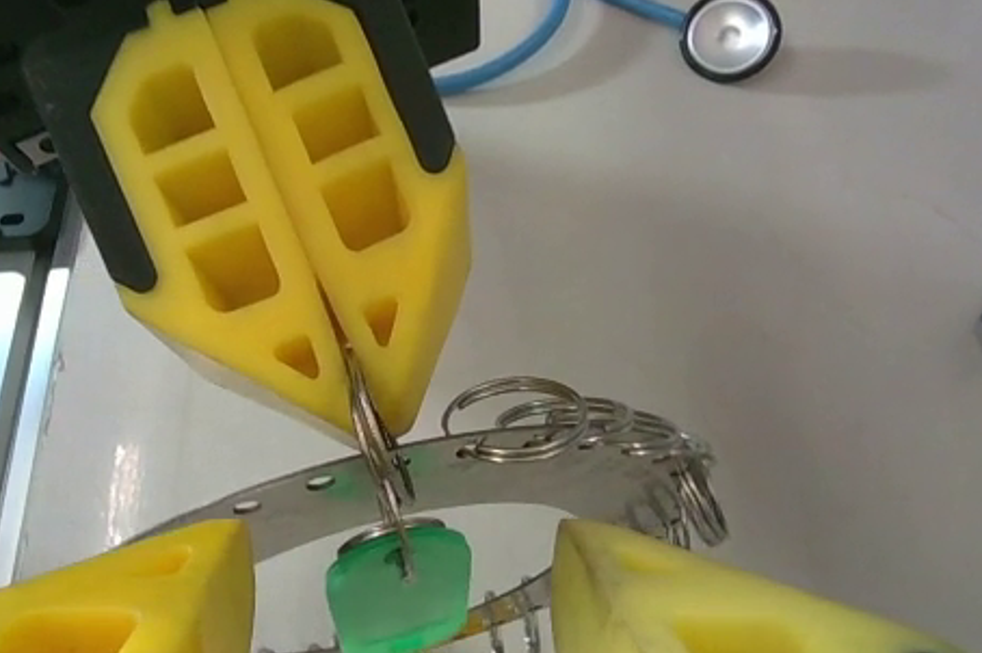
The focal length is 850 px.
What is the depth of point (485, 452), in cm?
11.7
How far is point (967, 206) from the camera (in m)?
0.361
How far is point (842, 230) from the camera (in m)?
0.356
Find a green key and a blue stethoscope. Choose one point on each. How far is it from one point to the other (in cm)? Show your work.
Green key: pixel (388, 617), depth: about 11.6 cm
Blue stethoscope: pixel (730, 31), depth: about 40.4 cm
Offset across the image: about 22.6 cm
Depth offset = 40.4 - 11.6 = 28.8 cm
Straight-line distance = sqrt(offset across the image^2 + depth offset^2) = sqrt(22.6^2 + 28.8^2) = 36.6 cm
